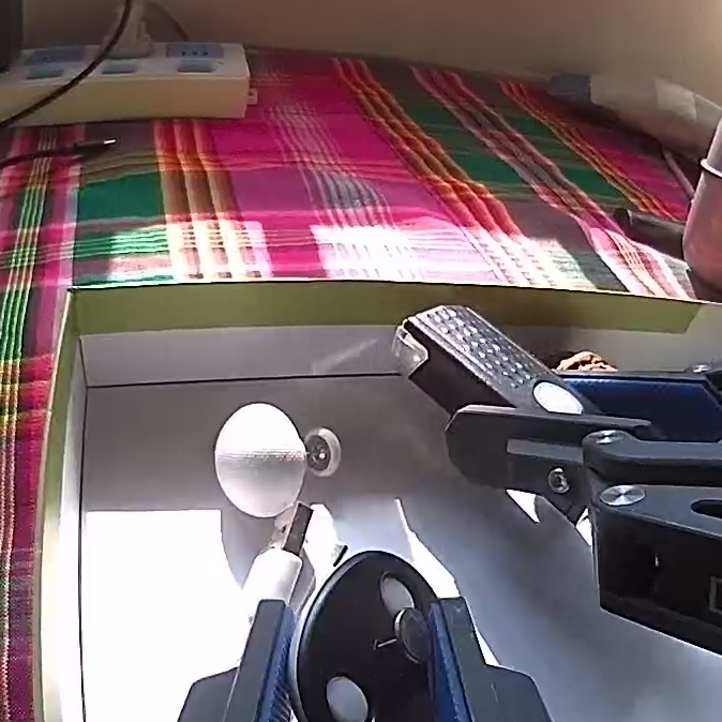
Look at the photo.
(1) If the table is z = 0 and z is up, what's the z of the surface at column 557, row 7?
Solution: 7.5 centimeters
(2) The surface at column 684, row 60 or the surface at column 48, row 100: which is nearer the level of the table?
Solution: the surface at column 48, row 100
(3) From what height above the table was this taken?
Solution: 13.7 centimeters
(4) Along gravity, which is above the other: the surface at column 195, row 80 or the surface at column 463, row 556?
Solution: the surface at column 195, row 80
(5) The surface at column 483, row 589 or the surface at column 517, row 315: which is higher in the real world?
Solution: the surface at column 517, row 315
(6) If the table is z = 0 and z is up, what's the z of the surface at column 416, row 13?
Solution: 4.2 centimeters
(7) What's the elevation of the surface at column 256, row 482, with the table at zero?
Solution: 1.7 centimeters
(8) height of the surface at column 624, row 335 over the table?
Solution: 2.2 centimeters
